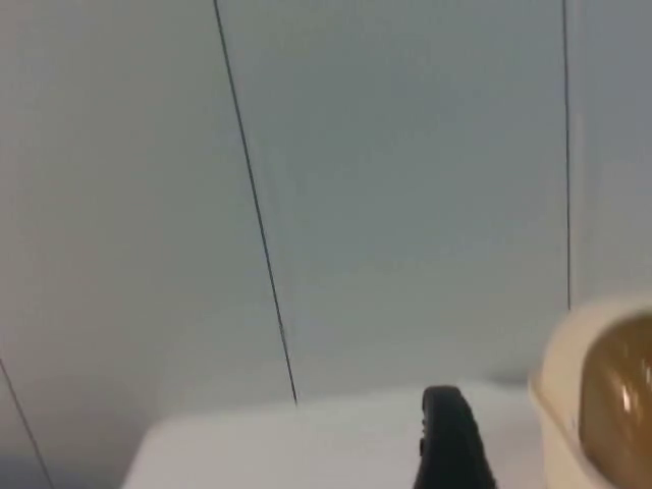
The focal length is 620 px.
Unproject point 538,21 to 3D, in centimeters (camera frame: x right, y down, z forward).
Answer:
(20.9, -23.5, 63.3)

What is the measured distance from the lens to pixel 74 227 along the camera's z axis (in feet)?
2.36

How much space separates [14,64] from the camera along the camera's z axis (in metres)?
0.64

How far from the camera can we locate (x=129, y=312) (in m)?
0.77

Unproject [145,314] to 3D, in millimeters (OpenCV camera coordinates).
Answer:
(-228, 72, 775)

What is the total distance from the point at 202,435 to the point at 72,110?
0.43 metres

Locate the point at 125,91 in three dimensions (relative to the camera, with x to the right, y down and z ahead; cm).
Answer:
(-21.1, -17.0, 65.1)

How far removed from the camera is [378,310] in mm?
772

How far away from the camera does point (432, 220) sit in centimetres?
72.0

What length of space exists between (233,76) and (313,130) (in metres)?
0.10

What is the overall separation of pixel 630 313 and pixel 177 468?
1.781ft

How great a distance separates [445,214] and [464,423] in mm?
632

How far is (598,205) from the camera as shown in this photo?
0.72 m

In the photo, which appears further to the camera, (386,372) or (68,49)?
(386,372)

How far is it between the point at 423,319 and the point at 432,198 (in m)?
0.16

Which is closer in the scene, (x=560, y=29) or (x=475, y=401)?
(x=560, y=29)

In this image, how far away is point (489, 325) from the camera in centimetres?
78.6

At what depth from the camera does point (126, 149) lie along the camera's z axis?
0.68m

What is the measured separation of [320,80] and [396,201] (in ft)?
0.52

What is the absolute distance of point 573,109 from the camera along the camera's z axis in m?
0.67
